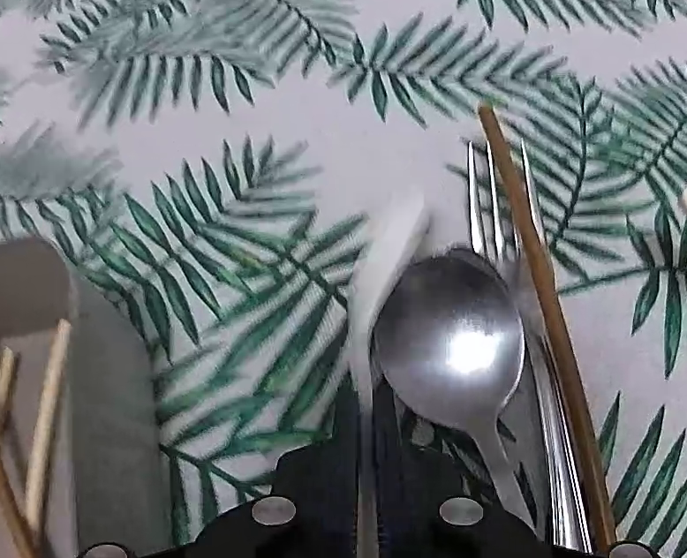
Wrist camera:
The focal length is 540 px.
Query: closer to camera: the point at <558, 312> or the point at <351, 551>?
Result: The point at <351, 551>
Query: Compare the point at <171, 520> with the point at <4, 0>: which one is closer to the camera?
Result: The point at <171, 520>
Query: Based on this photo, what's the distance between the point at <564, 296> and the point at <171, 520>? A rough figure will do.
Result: 6 inches
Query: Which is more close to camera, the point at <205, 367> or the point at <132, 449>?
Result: The point at <132, 449>
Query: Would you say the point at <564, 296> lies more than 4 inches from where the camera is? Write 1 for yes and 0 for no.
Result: 1
